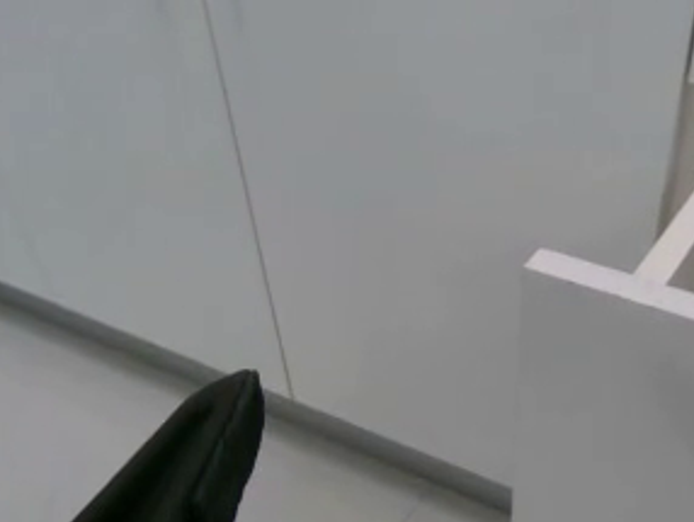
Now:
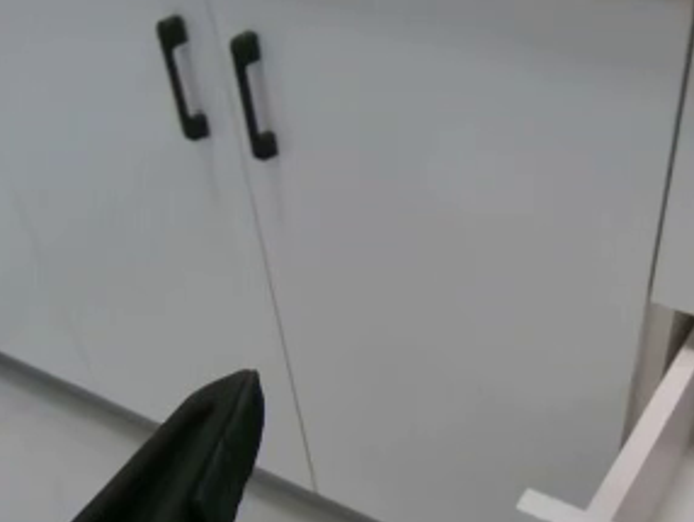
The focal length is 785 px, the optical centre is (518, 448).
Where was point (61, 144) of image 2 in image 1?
out of view
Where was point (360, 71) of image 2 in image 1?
out of view
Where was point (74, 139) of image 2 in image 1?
out of view
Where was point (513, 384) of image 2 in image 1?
[517, 224]
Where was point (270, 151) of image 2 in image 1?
out of view
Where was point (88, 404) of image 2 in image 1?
[47, 321]
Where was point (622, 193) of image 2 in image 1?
out of view
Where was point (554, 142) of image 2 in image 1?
out of view
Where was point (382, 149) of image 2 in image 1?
out of view
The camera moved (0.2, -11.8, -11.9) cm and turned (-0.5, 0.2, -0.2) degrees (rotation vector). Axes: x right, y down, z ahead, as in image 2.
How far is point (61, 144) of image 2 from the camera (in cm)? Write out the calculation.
Same point in image 1: out of view, so can't triangulate
Estimated depth ≈ 80.0 cm
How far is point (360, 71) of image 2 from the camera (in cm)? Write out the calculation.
Same point in image 1: out of view, so can't triangulate
Estimated depth ≈ 59.3 cm
